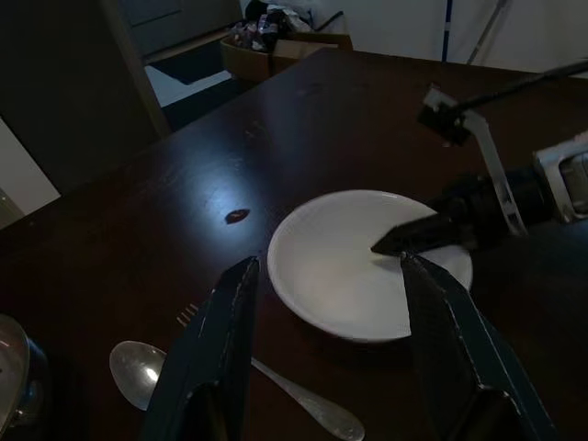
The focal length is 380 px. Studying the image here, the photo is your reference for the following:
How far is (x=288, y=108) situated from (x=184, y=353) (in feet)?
1.87

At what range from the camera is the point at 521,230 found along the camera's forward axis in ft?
0.92

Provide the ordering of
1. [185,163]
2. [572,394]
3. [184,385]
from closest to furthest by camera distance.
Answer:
[184,385] → [572,394] → [185,163]

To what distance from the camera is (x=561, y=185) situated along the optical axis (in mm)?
264

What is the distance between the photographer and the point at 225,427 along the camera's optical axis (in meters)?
0.07

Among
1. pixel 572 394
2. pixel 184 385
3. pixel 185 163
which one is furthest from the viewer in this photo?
pixel 185 163

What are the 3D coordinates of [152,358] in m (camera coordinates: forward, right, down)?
(0.295, -0.115, 0.110)

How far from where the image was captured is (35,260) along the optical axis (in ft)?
1.37

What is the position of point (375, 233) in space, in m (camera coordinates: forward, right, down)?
(0.350, 0.073, 0.013)

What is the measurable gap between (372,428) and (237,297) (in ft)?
0.73

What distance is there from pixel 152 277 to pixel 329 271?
181 millimetres

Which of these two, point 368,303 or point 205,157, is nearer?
point 368,303

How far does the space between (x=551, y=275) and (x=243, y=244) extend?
287 mm

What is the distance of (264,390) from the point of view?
28.5cm

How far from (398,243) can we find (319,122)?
11.78 inches

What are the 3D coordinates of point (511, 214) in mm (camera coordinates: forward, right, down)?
(279, 160, -4)

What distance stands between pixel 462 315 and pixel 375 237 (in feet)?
0.90

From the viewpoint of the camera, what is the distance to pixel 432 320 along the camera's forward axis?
8.6cm

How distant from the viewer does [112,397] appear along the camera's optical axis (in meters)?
0.29

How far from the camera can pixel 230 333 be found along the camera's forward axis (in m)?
0.08

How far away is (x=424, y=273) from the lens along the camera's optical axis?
9.5 cm

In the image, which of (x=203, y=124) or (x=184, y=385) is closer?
(x=184, y=385)
